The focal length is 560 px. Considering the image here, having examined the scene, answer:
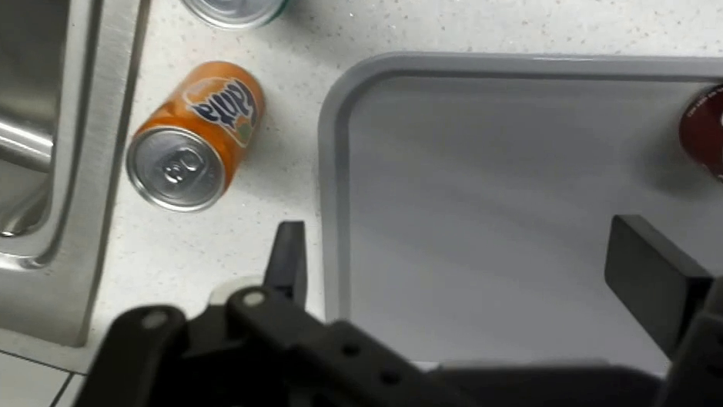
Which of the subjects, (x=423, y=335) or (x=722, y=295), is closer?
(x=722, y=295)

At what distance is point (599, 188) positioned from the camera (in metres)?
0.41

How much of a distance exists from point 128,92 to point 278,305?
0.33 m

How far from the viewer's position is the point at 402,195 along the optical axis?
0.42 metres

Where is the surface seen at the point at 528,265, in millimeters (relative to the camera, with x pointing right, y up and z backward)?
(131, -48, -445)

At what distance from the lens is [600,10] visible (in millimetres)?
343

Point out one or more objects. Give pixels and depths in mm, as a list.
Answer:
- tray (470, 199): 417 mm

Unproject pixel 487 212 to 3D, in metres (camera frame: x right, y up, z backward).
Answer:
(0.093, -0.006, -0.421)

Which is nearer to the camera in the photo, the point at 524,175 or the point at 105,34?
the point at 105,34

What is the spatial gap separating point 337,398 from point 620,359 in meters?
0.48

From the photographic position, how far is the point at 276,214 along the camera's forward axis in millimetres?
436

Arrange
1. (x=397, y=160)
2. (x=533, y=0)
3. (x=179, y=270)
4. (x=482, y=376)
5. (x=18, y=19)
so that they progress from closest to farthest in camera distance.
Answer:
(x=482, y=376) → (x=533, y=0) → (x=397, y=160) → (x=179, y=270) → (x=18, y=19)

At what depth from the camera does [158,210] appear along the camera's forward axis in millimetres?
439

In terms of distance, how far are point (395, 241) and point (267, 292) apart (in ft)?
1.07

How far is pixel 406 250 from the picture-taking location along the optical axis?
444 mm

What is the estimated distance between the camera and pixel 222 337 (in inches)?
4.37

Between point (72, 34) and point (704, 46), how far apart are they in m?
0.41

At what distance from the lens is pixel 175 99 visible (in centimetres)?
31.2
